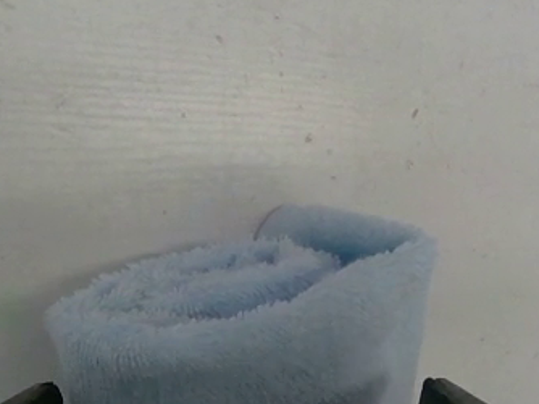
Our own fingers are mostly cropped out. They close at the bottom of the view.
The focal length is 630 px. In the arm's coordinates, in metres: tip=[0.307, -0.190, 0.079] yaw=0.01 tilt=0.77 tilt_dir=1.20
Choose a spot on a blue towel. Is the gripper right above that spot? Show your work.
Blue towel: at (239, 385)
Going straight down, the gripper lands at: (234, 381)
Error right in the picture ≈ 0.001 m
Error up in the picture ≈ -0.001 m
Picture right, in the arm's axes = (cos(yaw), sin(yaw)) = (cos(0.01), sin(0.01)) = (1.000, 0.010)
Picture up, in the arm's axes = (-sin(yaw), cos(yaw)) = (-0.010, 1.000)
Move = error right × picture right + error up × picture up = 0.001 × (1.000, 0.010) + (-0.001) × (-0.010, 1.000) = (0.001, -0.001) m
Goal = tip + move = (0.307, -0.190) + (0.001, -0.001) = (0.308, -0.191) m
Length of the move = √(0.001² + (-0.001)²) = 0.001 m
Lined up (within 0.02 m)? 0.001 < 0.02, so yes
